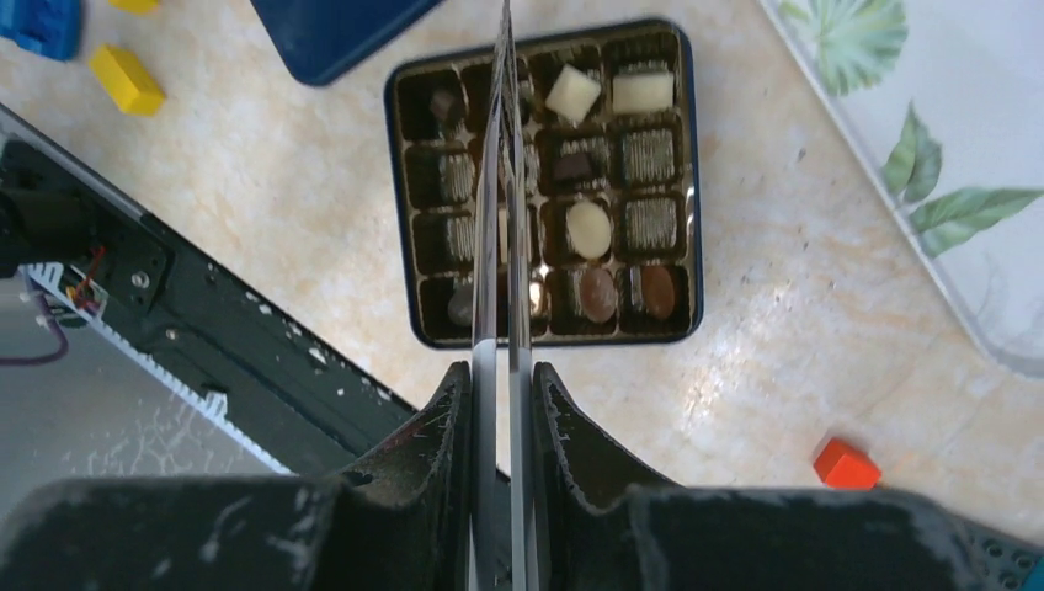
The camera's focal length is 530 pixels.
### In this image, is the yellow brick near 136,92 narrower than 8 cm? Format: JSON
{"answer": true}

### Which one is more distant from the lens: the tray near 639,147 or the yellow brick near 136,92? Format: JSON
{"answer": "yellow brick"}

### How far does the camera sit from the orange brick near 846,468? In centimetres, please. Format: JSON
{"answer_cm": 32.8}

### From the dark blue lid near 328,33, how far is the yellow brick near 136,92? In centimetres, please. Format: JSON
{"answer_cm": 17.2}

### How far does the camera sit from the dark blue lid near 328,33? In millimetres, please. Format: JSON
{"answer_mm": 385}

